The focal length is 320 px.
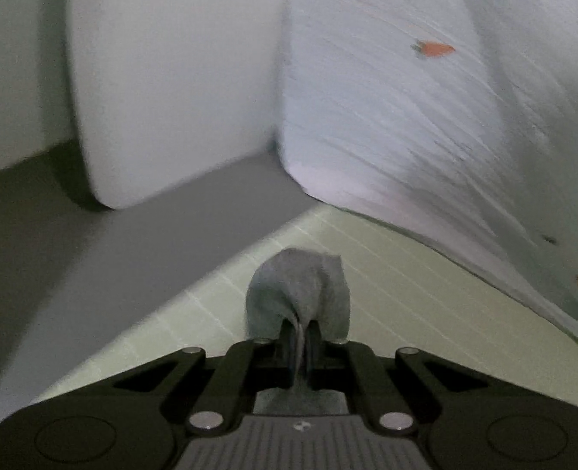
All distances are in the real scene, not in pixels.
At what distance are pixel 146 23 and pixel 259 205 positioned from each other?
1.035 feet

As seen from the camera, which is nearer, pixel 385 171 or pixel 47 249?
pixel 47 249

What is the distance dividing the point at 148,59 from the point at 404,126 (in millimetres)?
392

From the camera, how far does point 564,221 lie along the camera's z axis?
1.202 feet

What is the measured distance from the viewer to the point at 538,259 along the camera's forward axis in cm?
42.3

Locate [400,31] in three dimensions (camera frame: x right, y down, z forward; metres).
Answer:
(0.167, -0.318, 0.403)

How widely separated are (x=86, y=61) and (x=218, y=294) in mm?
324

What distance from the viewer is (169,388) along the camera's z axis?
0.225ft

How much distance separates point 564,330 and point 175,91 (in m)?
0.740

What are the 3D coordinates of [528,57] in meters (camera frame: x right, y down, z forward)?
(0.335, -0.259, 0.308)

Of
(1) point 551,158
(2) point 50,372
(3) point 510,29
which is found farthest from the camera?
(1) point 551,158

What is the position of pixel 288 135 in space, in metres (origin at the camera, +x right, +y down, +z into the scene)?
(-0.002, -0.173, 0.542)

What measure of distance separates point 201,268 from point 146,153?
0.186m

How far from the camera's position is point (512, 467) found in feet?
0.113

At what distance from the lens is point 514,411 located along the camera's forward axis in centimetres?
4.9

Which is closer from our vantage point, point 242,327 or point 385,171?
point 242,327

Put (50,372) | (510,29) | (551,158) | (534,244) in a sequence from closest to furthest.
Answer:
1. (50,372)
2. (510,29)
3. (551,158)
4. (534,244)

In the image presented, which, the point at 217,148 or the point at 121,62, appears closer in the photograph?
the point at 121,62

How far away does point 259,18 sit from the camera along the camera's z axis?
1.404 feet

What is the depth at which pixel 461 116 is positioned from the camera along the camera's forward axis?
16.65 inches

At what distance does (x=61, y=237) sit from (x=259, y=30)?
0.430 metres

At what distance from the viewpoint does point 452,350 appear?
349 millimetres

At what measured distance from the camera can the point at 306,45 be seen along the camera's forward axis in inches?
18.19
